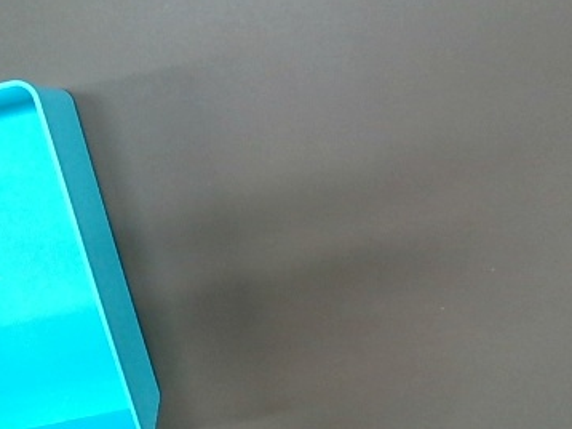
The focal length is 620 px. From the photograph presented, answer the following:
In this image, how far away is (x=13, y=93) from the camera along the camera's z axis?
455mm

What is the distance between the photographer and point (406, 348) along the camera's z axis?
1.897 ft

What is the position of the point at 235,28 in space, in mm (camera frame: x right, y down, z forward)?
(-41, -151, 504)

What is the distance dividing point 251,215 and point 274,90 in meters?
0.109

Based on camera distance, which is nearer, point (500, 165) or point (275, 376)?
point (500, 165)

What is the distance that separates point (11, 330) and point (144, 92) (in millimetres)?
251

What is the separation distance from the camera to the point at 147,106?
1.694 ft

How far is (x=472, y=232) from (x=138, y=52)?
0.326m

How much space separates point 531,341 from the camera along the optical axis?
581 mm

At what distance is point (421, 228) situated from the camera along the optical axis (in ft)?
1.806

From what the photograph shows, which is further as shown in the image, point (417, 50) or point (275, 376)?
point (275, 376)

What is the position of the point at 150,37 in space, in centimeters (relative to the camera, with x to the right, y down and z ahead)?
(-11.0, -14.4, 50.3)

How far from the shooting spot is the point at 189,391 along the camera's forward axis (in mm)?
582

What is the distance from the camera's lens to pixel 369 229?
54.9 cm

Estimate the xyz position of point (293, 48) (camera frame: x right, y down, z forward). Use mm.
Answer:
(6, -136, 509)

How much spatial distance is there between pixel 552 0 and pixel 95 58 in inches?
14.81

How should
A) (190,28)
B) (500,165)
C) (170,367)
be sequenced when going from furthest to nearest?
(170,367) > (500,165) > (190,28)

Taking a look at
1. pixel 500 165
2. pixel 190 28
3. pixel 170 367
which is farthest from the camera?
pixel 170 367

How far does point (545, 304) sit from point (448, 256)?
105 millimetres

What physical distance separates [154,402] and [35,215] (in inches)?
7.73

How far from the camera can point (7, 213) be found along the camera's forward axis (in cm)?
53.2

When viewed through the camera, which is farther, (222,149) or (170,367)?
(170,367)

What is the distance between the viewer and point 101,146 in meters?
0.523
